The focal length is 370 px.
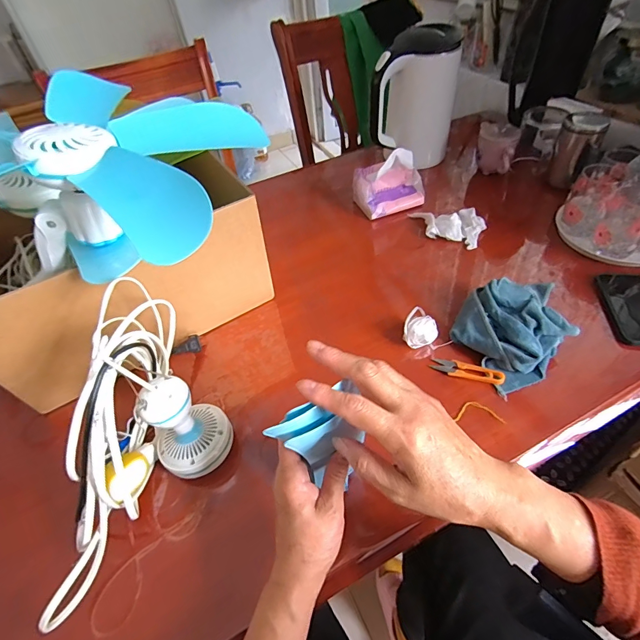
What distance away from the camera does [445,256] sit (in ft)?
2.215

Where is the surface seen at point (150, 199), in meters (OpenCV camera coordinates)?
(-0.135, -0.096, 0.297)

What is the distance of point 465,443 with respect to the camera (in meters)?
0.270

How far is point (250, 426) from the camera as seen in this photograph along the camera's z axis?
1.582 ft

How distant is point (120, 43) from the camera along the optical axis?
1393 mm

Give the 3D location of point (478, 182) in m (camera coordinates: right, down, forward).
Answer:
(0.362, -0.315, 0.852)

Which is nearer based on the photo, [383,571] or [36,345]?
[36,345]

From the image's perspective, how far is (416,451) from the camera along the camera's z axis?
24.8cm

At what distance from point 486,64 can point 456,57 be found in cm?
45.5

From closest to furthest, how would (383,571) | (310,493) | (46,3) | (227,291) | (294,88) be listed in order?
(310,493), (227,291), (383,571), (294,88), (46,3)

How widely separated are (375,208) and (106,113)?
0.466m

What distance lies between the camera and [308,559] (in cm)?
29.7

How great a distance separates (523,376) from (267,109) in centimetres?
228.5

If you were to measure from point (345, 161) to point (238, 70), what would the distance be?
162.9 cm

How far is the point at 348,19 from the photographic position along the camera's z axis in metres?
1.000

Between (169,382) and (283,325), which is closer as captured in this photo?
(169,382)

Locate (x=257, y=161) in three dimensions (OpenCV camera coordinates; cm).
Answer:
(-39.1, -99.3, 233.6)

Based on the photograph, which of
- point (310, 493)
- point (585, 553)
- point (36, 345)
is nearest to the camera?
point (585, 553)

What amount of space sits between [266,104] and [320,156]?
1.456ft

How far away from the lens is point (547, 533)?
0.246 m

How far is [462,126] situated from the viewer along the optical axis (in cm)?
120.7

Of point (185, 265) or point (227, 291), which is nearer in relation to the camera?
point (185, 265)

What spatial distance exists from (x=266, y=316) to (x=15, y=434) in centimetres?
36.7
